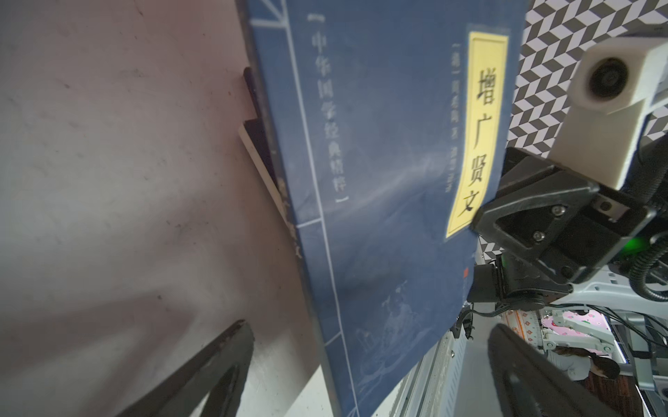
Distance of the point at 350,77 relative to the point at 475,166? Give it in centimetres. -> ~9.3 centimetres.
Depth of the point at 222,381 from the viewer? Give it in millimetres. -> ~84 millimetres.
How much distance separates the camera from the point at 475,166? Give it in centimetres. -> ~13.0 centimetres.
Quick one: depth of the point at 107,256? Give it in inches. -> ~3.6 inches.
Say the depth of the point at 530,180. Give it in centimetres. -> ~16.1 centimetres.
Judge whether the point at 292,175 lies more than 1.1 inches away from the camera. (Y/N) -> Y.
